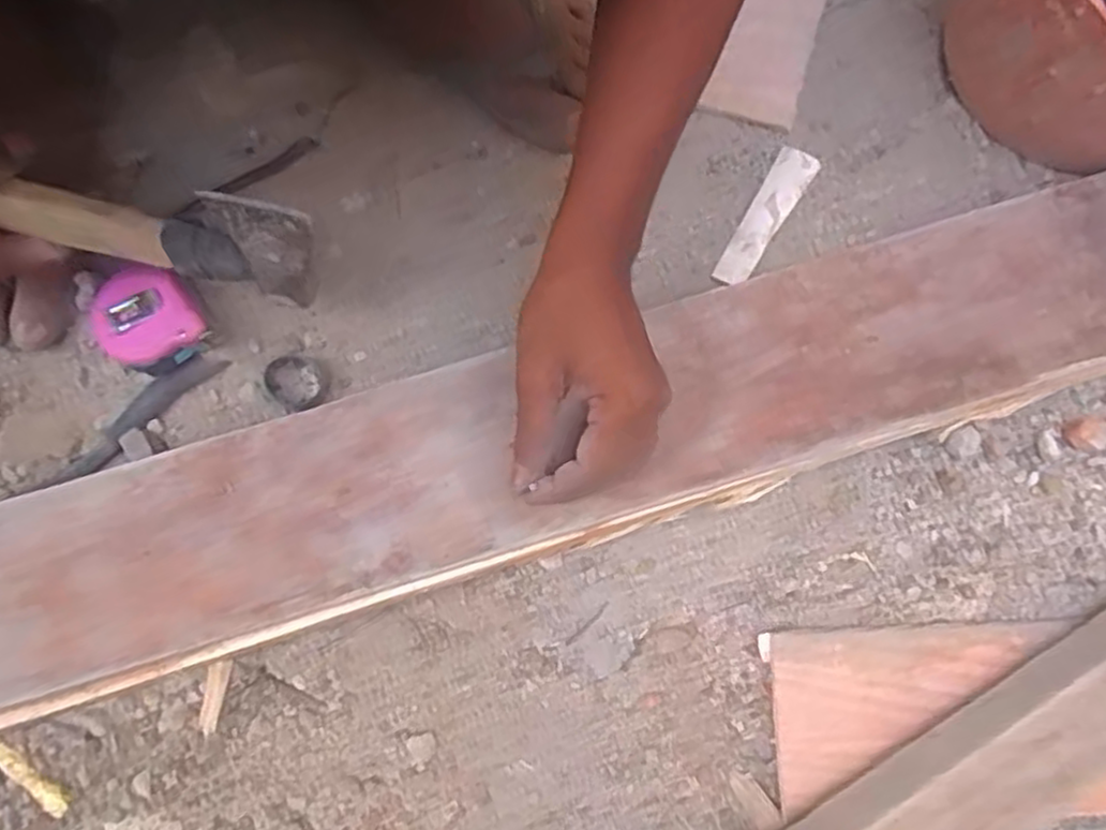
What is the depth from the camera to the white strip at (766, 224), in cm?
52.6
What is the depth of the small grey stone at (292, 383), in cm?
50.9
